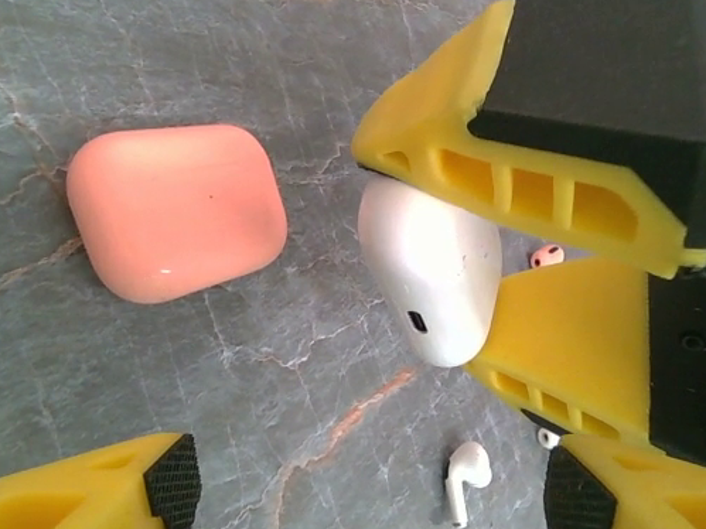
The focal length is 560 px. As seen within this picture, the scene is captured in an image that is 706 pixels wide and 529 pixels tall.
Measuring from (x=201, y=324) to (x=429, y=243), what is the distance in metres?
0.083

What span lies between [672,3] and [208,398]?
142mm

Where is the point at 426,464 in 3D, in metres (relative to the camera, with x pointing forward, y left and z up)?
(0.223, -0.030, -0.080)

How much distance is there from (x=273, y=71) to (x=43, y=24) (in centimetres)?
8.0

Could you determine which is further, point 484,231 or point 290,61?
point 290,61

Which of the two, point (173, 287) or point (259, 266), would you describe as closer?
point (173, 287)

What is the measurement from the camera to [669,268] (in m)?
0.081

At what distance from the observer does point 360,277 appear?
0.217 meters

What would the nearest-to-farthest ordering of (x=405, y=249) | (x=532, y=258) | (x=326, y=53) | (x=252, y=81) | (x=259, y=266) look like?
(x=405, y=249) → (x=259, y=266) → (x=252, y=81) → (x=326, y=53) → (x=532, y=258)

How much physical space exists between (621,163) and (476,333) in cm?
6.3

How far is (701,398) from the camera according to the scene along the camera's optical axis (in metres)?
0.122

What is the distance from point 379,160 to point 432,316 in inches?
1.40

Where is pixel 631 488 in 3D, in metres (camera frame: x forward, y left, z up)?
(0.070, -0.035, -0.028)

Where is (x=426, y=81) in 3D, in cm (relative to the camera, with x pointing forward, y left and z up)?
(10.3, -1.4, 3.4)

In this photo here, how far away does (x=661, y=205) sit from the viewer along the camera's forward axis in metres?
0.075

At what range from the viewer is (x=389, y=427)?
212 millimetres

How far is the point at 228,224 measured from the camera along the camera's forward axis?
0.500 ft

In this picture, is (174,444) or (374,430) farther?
(374,430)

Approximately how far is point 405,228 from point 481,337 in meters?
0.040

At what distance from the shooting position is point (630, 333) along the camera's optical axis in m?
0.136

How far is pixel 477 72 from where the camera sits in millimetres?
90

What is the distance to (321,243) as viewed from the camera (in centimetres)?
20.6

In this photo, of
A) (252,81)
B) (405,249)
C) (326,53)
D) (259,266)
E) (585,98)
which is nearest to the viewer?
(585,98)
